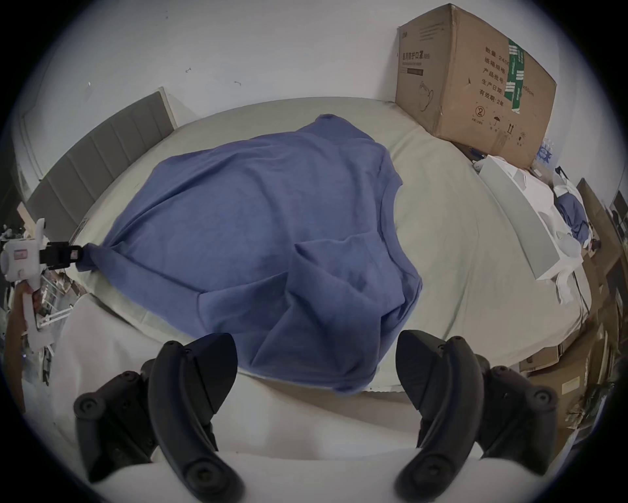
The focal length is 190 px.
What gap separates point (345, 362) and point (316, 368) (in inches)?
0.89

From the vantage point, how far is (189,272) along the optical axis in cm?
19.1

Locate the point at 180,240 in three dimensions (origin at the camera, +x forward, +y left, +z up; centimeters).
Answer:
(22.2, 19.0, 1.6)

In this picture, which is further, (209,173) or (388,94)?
(388,94)

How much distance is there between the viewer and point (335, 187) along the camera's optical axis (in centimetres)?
25.6

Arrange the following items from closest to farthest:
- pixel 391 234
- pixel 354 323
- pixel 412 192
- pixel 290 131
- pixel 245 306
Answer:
pixel 354 323 → pixel 245 306 → pixel 391 234 → pixel 412 192 → pixel 290 131

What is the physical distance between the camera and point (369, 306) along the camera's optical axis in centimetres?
12.8

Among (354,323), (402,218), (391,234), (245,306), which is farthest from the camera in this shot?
(402,218)

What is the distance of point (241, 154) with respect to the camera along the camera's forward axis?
33.1cm

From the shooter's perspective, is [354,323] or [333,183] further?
[333,183]

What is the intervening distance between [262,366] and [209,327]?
0.205 feet

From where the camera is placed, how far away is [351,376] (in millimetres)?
115

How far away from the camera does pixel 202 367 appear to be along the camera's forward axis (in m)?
0.064

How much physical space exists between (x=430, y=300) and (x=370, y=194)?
0.152 meters

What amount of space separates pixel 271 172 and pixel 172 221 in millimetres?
187

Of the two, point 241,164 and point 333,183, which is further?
point 241,164

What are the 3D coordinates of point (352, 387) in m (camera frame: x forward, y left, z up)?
(0.111, -0.028, -0.099)

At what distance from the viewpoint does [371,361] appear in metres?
0.114

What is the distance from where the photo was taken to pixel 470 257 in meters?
0.187

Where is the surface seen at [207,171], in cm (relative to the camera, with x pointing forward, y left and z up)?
(31.7, 21.5, 16.4)

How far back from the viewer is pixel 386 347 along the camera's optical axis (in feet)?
0.426

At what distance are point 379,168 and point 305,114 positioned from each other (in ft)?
1.507

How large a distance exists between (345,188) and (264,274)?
163 millimetres
